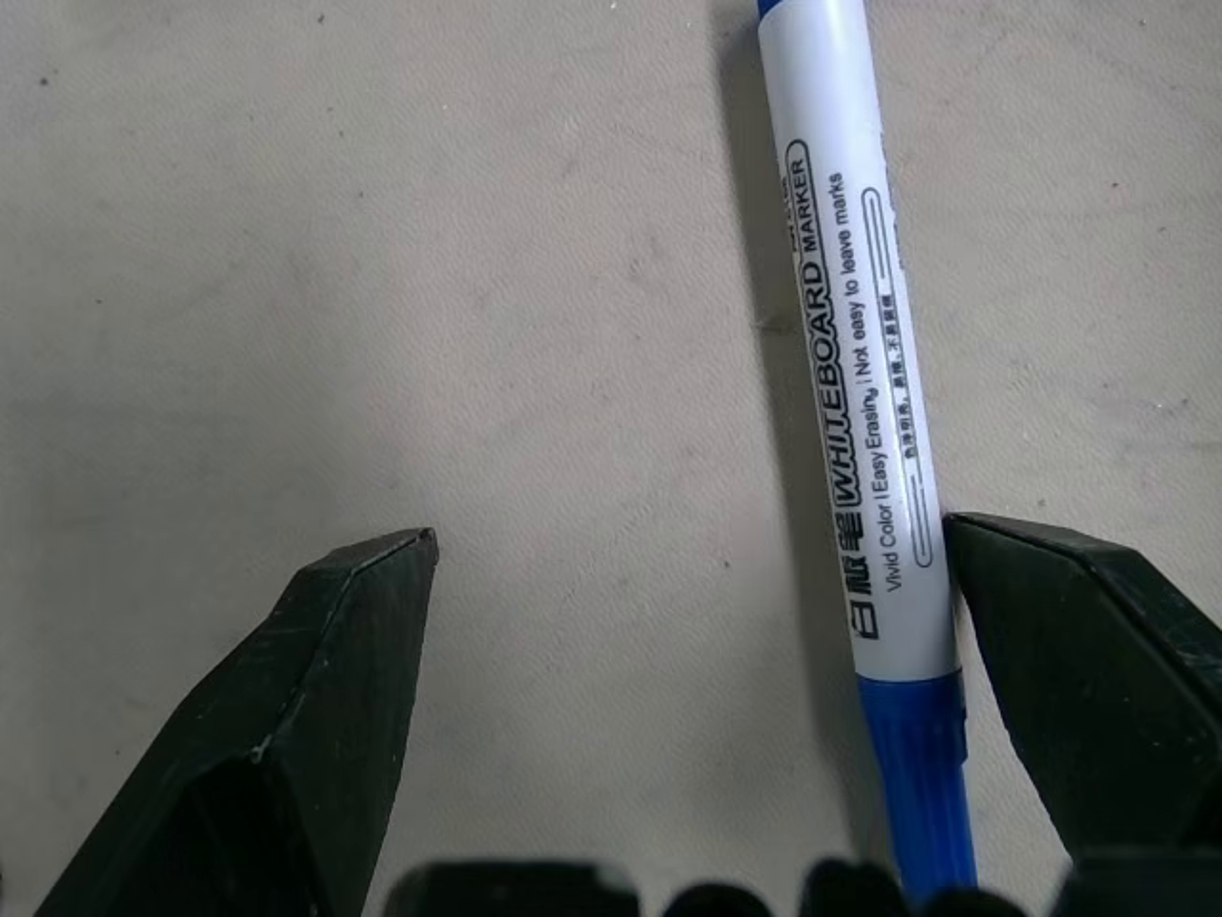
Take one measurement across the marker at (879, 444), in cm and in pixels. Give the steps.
Real size ≈ 1.3 cm
Edges: (823, 453), (929, 437)
Size in the image = √((929 − 823)² + (453 − 437)²) = 107 px
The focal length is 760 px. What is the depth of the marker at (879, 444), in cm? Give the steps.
Depth = focal length × real size / size in the image = 760 × 1.3 / 107 = 9.2 cm
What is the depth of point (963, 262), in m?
0.103
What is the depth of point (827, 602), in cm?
10.9
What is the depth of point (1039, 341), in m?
0.105
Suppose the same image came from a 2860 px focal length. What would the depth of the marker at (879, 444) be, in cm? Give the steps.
Depth = focal length × real size / size in the image = 2860 × 1.3 / 107 = 34.7 cm
